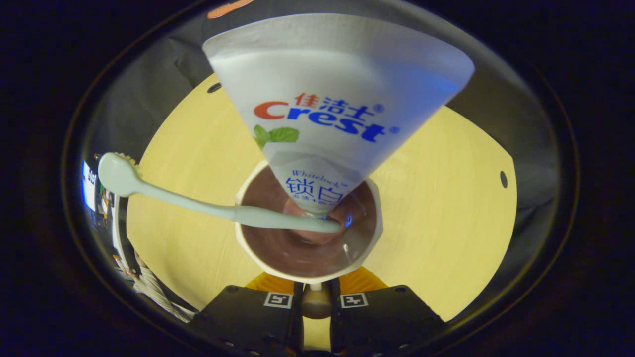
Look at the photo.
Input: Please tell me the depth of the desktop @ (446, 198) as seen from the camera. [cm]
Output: 20.5
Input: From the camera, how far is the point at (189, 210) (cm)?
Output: 22.2
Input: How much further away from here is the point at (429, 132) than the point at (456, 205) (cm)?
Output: 3.3
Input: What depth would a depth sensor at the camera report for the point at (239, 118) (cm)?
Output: 26.0
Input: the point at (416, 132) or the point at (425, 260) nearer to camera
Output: point at (425, 260)
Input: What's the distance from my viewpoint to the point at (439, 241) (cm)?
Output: 19.1
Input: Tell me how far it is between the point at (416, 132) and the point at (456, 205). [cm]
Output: 16.1
